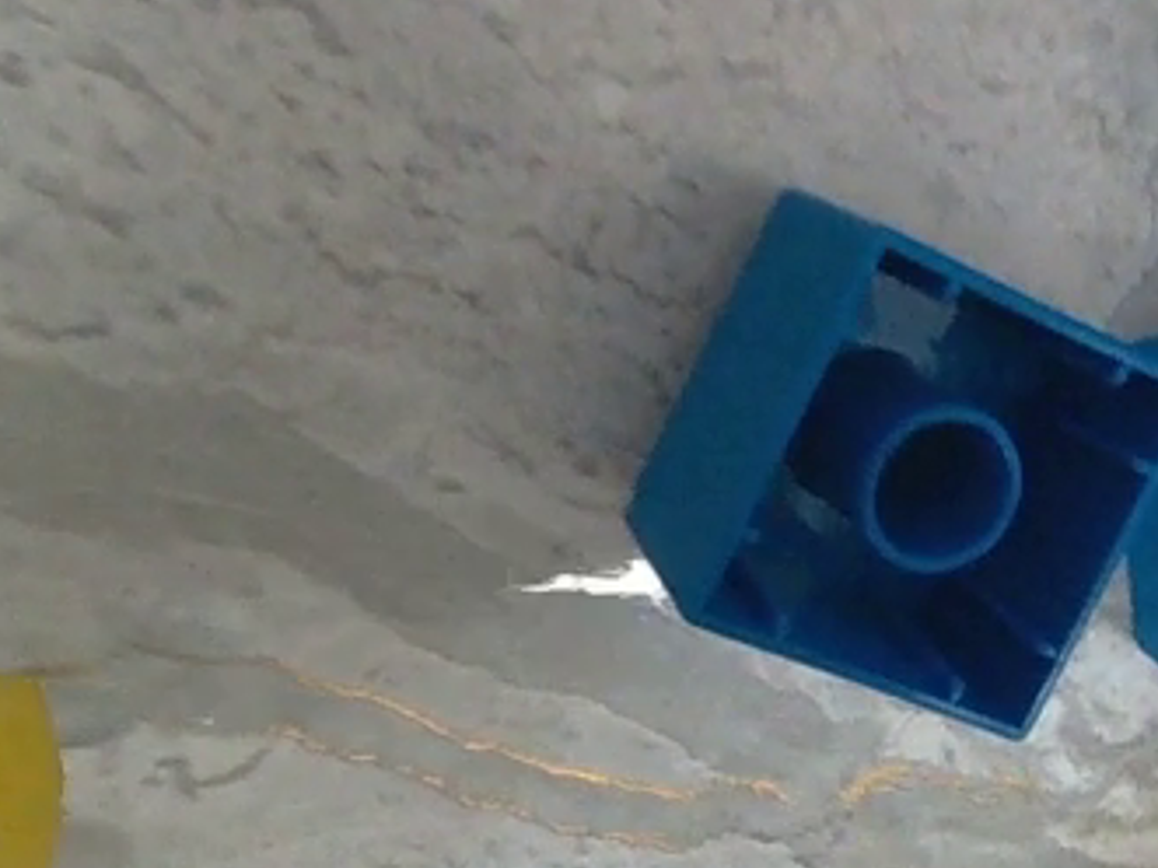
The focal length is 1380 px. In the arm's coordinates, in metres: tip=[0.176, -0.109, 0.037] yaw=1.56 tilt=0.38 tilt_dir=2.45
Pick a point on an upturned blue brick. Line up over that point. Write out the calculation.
Upturned blue brick: at (911, 463)
Where the gripper would land: (536, 590)
Error right in the picture ≈ 0.029 m
Error up in the picture ≈ 0.013 m
Picture right, in the arm's axes = (cos(yaw), sin(yaw)) = (cos(1.56), sin(1.56)) = (0.011, 1.000)
Picture up, in the arm's axes = (-sin(yaw), cos(yaw)) = (-1.000, 0.011)
Move = error right × picture right + error up × picture up = 0.029 × (0.011, 1.000) + 0.013 × (-1.000, 0.011) = (-0.013, 0.029) m
Goal = tip + move = (0.176, -0.109) + (-0.013, 0.029) = (0.163, -0.080) m
Length of the move = √((-0.013)² + 0.029²) = 0.032 m
Lined up already (within 0.02 m)? 0.032 ≥ 0.02, so no
